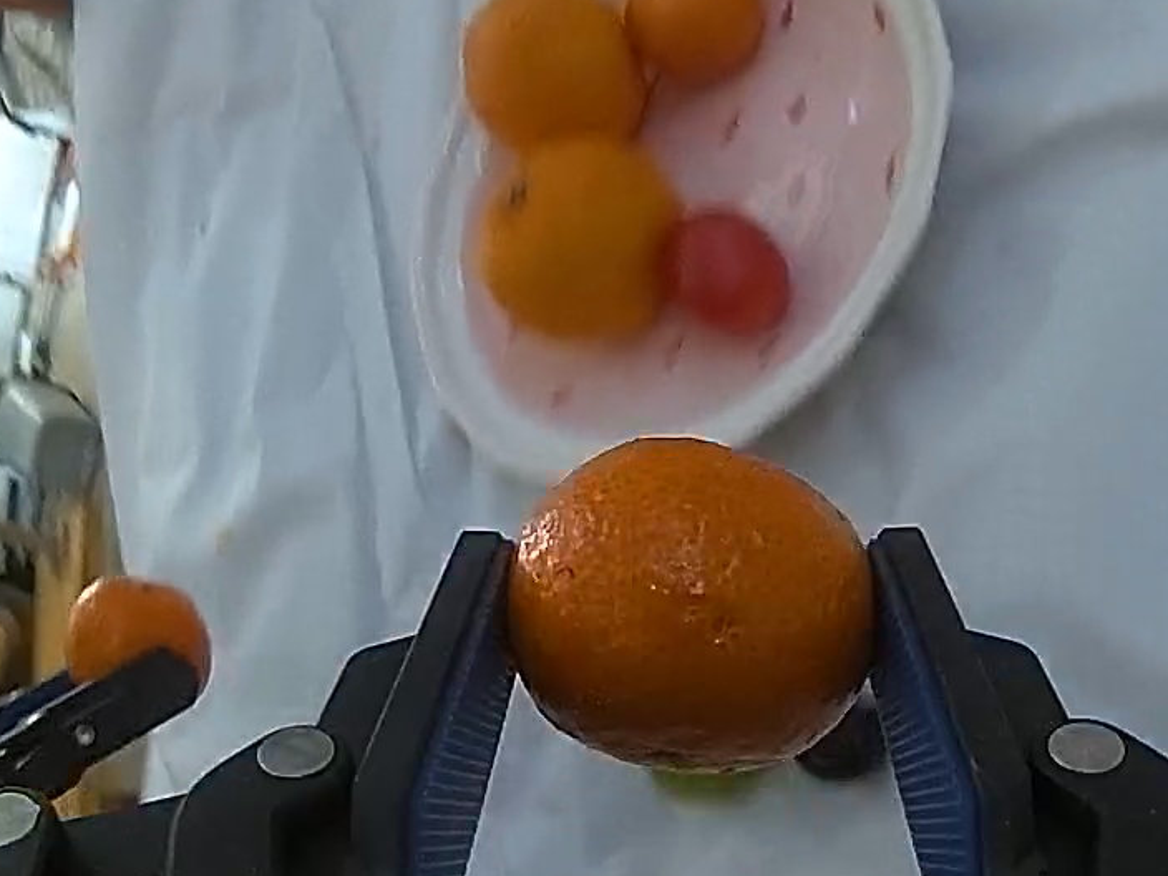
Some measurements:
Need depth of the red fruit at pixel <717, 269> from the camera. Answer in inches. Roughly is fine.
11 in.
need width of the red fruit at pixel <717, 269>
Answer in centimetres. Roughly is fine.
4 cm.
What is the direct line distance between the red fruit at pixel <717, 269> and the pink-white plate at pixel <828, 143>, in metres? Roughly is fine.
0.05 m.
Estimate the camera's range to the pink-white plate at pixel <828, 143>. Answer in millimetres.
289 mm.
